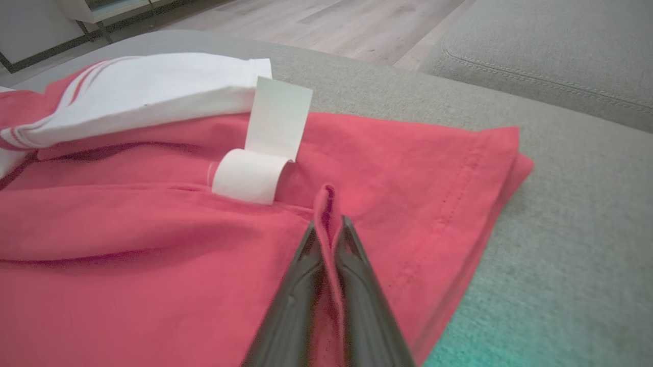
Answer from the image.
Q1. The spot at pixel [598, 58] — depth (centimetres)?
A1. Roughly 27.4 cm from the viewpoint.

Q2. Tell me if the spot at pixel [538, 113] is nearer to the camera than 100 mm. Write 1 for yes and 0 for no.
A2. 0

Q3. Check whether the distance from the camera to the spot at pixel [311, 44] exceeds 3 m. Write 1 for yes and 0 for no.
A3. 0

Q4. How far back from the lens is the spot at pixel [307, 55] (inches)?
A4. 10.1 in, roughly.

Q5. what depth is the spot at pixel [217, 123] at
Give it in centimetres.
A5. 12.3 cm.

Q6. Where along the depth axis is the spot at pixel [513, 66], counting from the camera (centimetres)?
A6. Approximately 30.3 cm.

